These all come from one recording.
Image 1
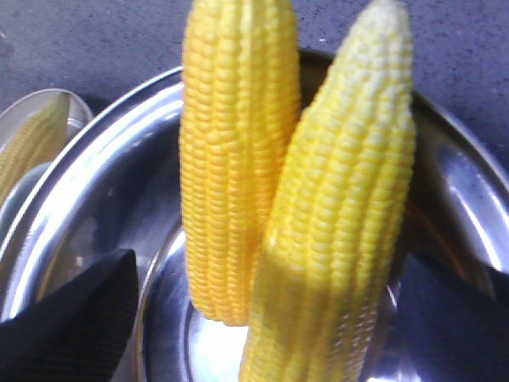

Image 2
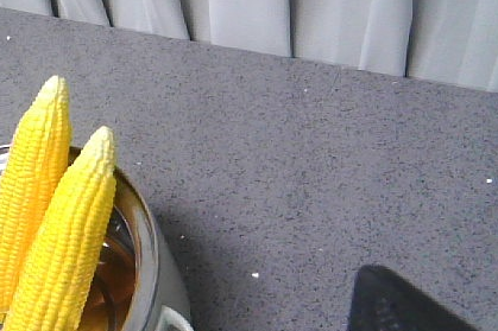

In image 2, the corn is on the left.
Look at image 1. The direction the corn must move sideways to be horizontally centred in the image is left.
